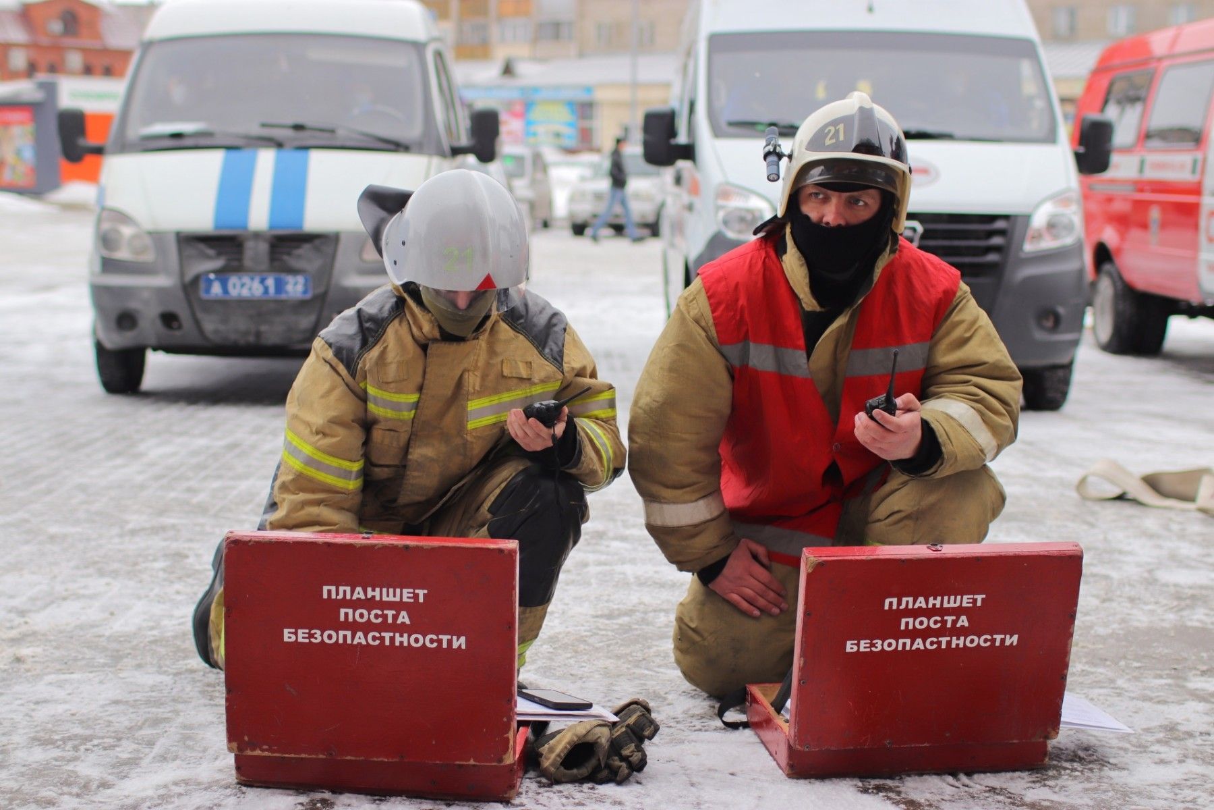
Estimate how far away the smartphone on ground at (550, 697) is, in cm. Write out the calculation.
Edges: (517, 691), (591, 708)
Real size ≈ 16.1 cm
Size in the image = √((591 − 517)² + (708 − 691)²) = 76 px
Focal length ≈ 1370 px
Distance = focal length × real size / size in the image = 1370 × 16.1 / 76 = 290.2 cm
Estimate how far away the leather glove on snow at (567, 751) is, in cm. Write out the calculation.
Edges: (533, 745), (609, 745)
Real size ≈ 15.2 cm
Size in the image = 609 − 533 = 76 px
Distance = focal length × real size / size in the image = 1370 × 15.2 / 76 = 274.0 cm
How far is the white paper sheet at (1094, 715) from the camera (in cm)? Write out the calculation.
Edges: (1060, 723), (1132, 730)
Real size ≈ 15.4 cm
Size in the image = √((1132 − 1060)² + (730 − 723)²) = 72 px
Distance = focal length × real size / size in the image = 1370 × 15.4 / 72 = 293.0 cm
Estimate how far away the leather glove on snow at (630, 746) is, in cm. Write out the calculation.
Edges: (643, 699), (615, 783)
Real size ≈ 17.8 cm
Size in the image = √((643 − 615)² + (783 − 699)²) = 89 px
Distance = focal length × real size / size in the image = 1370 × 17.8 / 89 = 274.0 cm
